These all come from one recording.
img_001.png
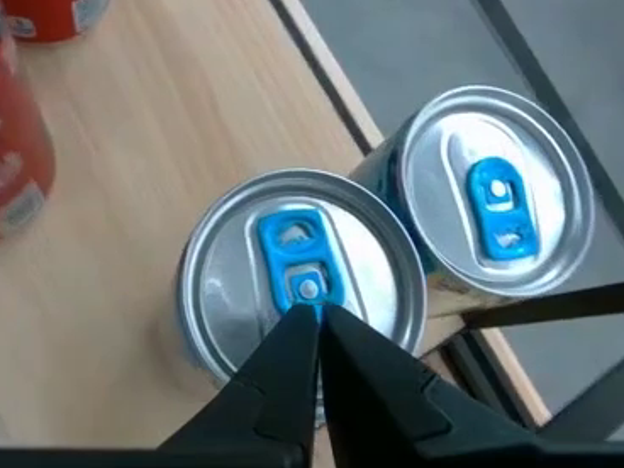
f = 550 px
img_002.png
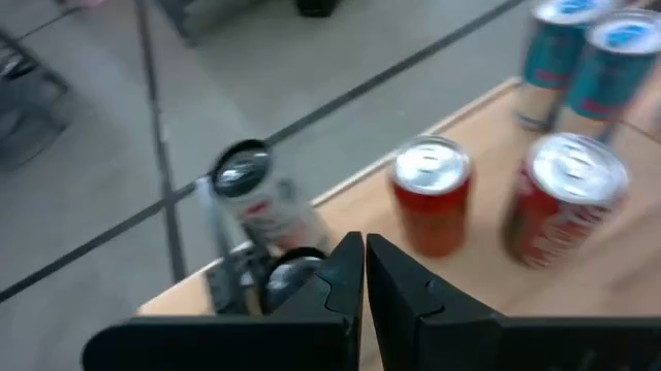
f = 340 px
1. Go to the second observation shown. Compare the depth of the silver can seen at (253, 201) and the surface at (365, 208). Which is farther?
The surface at (365, 208)
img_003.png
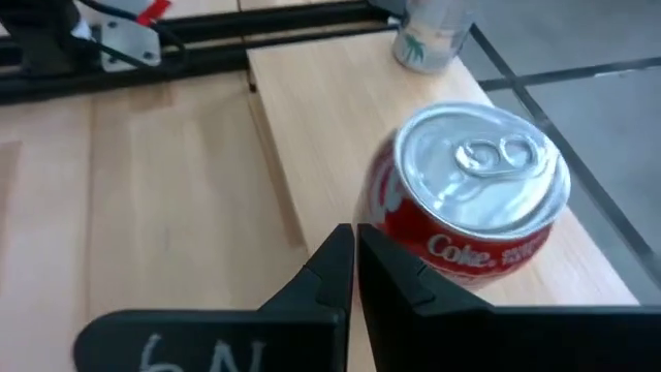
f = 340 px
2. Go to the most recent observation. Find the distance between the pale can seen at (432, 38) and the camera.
272 mm
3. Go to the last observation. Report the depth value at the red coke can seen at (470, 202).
99 mm
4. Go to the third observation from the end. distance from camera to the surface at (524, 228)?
130 mm
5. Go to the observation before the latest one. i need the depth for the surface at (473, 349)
41 mm
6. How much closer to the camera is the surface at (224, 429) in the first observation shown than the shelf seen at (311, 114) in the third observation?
214 mm
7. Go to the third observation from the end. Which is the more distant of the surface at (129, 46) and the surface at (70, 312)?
The surface at (129, 46)
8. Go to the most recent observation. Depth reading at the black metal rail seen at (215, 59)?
334 mm
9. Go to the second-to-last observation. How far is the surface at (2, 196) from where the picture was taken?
2266 mm
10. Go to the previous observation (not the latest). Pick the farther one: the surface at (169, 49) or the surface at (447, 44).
The surface at (169, 49)
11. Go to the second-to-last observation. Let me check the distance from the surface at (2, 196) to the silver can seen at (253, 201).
2985 mm
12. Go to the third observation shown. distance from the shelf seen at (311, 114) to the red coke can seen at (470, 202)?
194 mm
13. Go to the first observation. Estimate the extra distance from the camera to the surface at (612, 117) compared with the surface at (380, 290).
1448 mm
